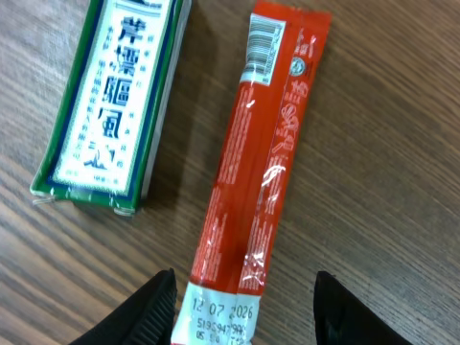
If a line-scan sensor read this frame column by column starting from the left edge, which would it capture first, the orange plastic packet at pixel (x=288, y=30) or the teal packet at pixel (x=97, y=164)?
Answer:
the teal packet
A bar sliding in from the right side of the image would reach which one last, the orange plastic packet at pixel (x=288, y=30) or the teal packet at pixel (x=97, y=164)?
Answer:
the teal packet
